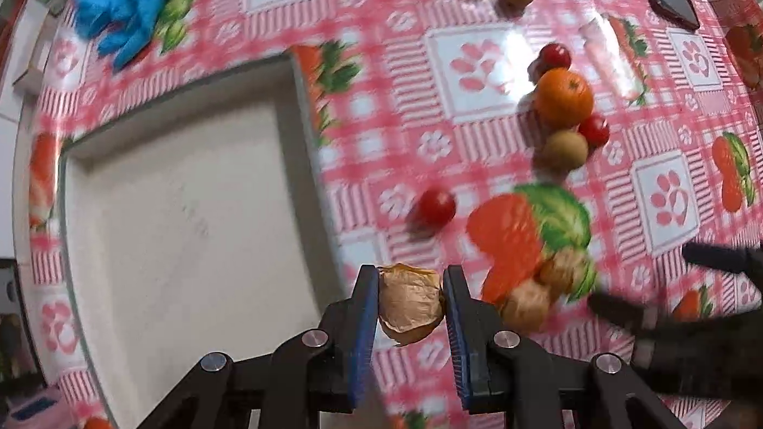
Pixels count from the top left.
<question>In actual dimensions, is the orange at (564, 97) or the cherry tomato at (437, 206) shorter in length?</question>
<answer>cherry tomato</answer>
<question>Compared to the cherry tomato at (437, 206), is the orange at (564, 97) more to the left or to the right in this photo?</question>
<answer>right</answer>
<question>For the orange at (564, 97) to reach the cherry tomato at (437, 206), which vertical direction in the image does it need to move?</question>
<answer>down</answer>
